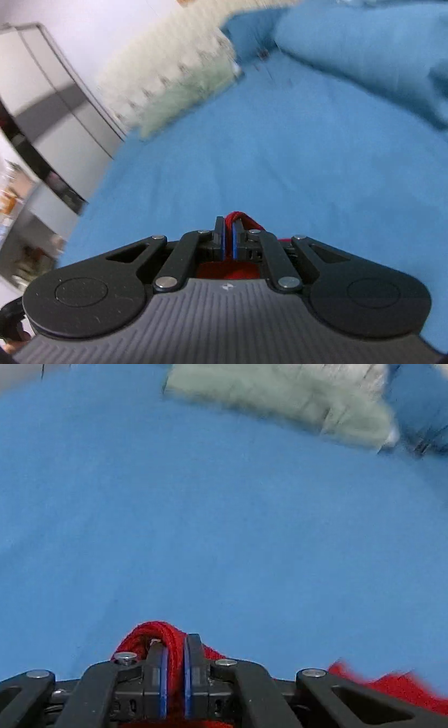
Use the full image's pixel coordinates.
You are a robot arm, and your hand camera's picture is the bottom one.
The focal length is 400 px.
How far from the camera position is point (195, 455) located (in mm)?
632

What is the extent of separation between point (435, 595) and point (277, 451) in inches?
16.74

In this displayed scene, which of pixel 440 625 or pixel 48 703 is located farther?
pixel 440 625

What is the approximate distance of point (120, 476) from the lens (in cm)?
50.0

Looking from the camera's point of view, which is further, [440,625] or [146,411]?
[146,411]

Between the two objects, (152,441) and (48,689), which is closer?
(48,689)

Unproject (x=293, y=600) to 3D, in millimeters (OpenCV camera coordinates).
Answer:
(69, 54, 388)

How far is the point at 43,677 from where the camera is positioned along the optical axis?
3.53 inches

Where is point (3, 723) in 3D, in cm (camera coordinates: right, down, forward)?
(-4.3, 3.5, 6.4)

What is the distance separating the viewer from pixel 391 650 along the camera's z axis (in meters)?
0.363

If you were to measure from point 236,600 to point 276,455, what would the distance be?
44.5 cm

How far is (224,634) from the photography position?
12.79 inches

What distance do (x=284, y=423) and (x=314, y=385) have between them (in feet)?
0.511

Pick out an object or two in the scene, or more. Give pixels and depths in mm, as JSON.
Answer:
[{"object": "green pillow", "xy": [269, 397], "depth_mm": 973}, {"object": "dark blue pillow", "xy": [430, 408], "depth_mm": 1149}, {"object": "blue bedspread", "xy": [129, 515], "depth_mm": 431}]

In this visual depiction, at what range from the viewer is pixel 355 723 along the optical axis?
72mm

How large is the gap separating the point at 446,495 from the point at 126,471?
2.497 ft

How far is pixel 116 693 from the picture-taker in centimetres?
9.4

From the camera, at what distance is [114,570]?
1.151 feet
